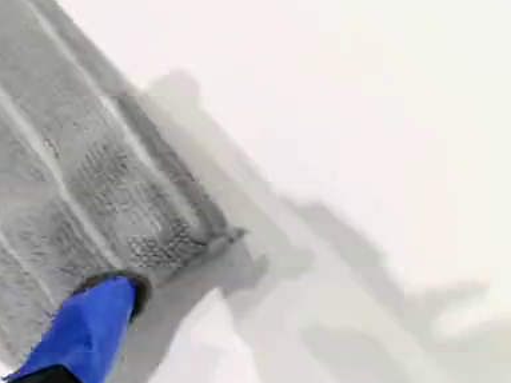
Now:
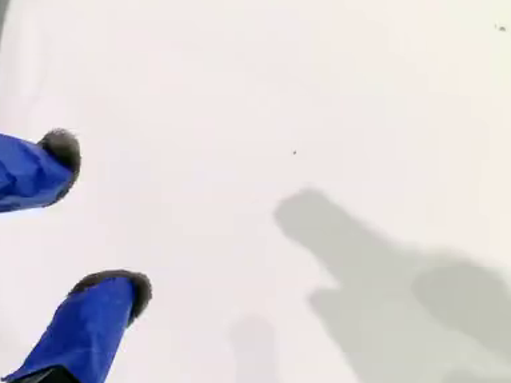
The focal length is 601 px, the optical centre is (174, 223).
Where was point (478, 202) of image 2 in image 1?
out of view
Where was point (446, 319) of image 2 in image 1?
out of view
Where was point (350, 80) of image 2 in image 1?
out of view
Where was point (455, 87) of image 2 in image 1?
out of view
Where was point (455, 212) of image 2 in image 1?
out of view
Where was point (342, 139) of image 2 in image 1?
out of view
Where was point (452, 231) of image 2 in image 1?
out of view
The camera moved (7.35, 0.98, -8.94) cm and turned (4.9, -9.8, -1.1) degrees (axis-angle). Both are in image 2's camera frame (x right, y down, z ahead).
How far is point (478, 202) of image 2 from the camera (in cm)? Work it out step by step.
In image 1: out of view, so can't triangulate
Estimated depth ≈ 16.0 cm
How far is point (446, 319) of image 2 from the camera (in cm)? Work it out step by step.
In image 1: out of view, so can't triangulate
Estimated depth ≈ 17.0 cm
